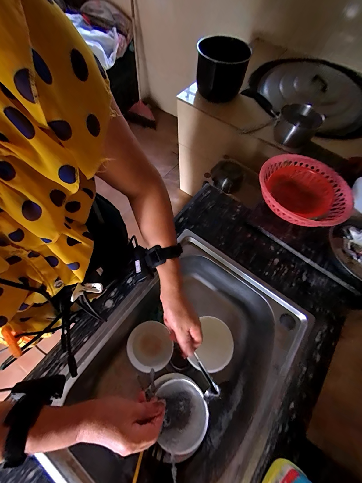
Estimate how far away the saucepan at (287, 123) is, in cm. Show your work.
Edges: (240, 93), (324, 116)
Real size ~ 37.5 cm
Size in pixels = sqrt((324 - 240)**2 + (116 - 93)**2) = 87 px
Focal length ~ 200 px
Distance from the camera = focal length * real size / size in pixels = 200 * 37.5 / 87 = 86.2 cm
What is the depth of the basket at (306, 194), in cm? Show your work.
Edges: (260, 191), (352, 191)
Real size ~ 28.1 cm
Size in pixels = 352 - 260 = 92 px
Distance from the camera = focal length * real size / size in pixels = 200 * 28.1 / 92 = 61.1 cm
